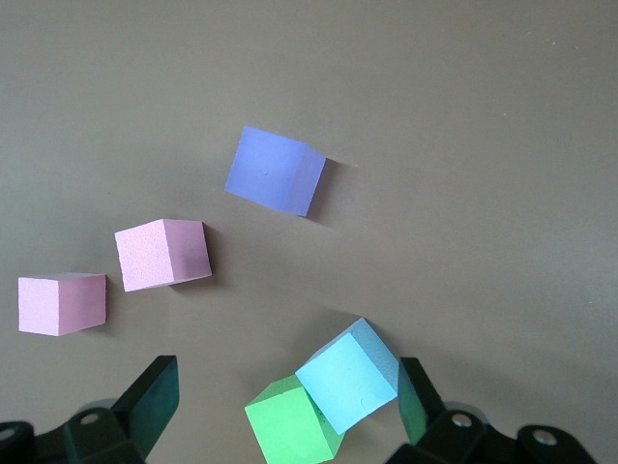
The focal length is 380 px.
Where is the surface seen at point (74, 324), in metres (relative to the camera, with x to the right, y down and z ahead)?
(-0.259, 0.102, 0.412)

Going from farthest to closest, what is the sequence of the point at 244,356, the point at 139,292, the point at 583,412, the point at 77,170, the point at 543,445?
the point at 77,170
the point at 139,292
the point at 244,356
the point at 583,412
the point at 543,445

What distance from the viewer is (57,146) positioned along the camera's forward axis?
48.0 cm

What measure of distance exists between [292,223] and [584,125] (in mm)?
259

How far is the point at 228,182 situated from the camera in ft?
1.08

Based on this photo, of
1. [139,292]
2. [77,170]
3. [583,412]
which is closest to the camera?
[583,412]

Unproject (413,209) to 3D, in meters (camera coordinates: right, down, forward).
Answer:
(0.094, -0.020, 0.335)

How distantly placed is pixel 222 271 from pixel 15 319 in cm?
33.1

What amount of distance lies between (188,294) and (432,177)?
282mm

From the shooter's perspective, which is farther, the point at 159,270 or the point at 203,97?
the point at 203,97

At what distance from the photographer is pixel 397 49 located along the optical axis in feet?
1.12

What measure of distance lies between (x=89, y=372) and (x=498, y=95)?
54.0 centimetres

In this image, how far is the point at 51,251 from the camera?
482 mm

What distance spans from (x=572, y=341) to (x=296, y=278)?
239 millimetres

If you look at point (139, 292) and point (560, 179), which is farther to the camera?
point (139, 292)

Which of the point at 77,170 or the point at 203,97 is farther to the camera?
the point at 77,170

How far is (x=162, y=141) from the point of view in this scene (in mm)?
425

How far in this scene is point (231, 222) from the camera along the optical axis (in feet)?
1.30

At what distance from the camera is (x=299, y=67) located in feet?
1.22

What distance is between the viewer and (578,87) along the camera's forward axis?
29.4 centimetres

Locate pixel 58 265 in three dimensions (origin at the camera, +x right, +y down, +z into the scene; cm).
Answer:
(-32.1, 4.3, 47.9)

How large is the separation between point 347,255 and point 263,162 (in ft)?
0.38

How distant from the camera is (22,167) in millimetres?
500
